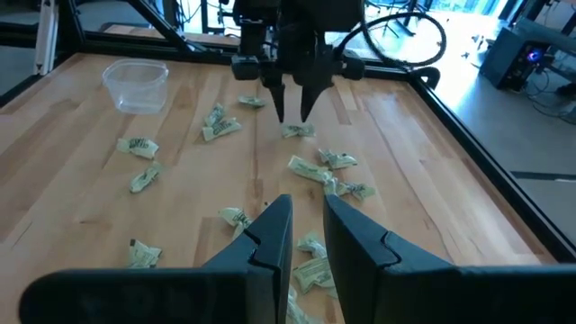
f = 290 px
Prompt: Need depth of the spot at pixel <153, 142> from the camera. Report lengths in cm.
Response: ~40.7cm

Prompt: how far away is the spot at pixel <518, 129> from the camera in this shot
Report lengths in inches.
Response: ~94.0in

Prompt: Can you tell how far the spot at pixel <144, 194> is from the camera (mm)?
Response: ~336mm

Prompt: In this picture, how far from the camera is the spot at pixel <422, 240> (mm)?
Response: ~330mm

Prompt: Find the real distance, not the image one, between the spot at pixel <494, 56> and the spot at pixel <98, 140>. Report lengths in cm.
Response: ~387.4cm

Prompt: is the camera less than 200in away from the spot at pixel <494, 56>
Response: yes

